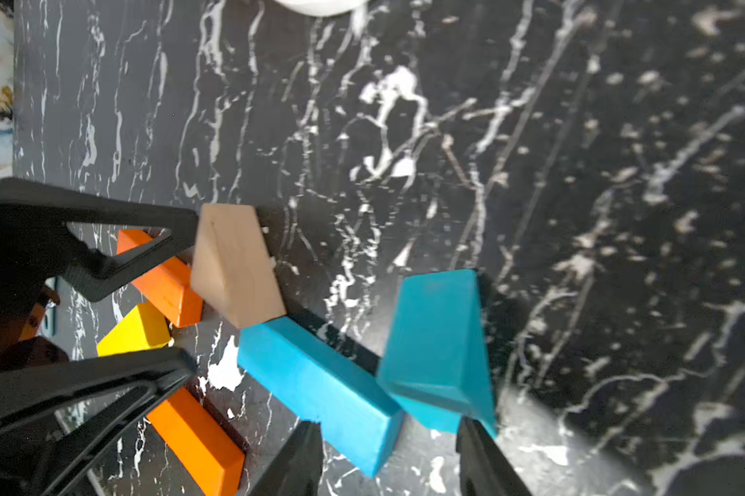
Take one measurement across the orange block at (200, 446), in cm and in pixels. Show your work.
Physical size ~ 3.4 cm
Opposite edges: (181, 461), (222, 430)
Size in the image = sqrt((222 - 181)**2 + (461 - 430)**2) = 51 px
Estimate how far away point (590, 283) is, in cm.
10.0
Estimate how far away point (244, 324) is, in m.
0.147
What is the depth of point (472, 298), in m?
0.110
